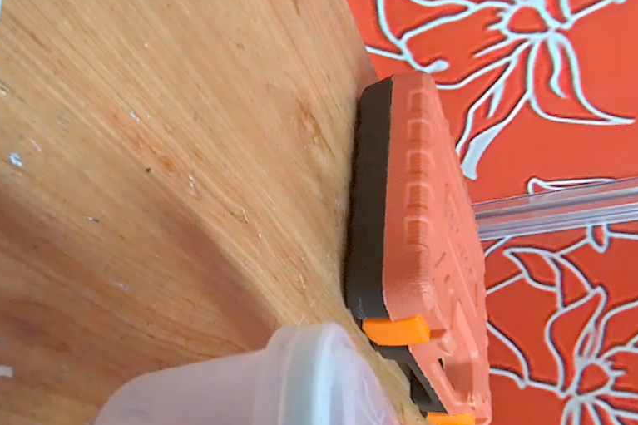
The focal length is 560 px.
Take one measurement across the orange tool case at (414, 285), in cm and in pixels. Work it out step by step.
Actual size ≈ 26.3 cm
Opposite edges: (404, 73), (420, 409)
Apparent size = √((420 − 404)² + (409 − 73)²) = 336 px
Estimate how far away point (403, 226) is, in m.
0.36
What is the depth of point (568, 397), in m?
0.62
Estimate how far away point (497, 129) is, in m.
0.61
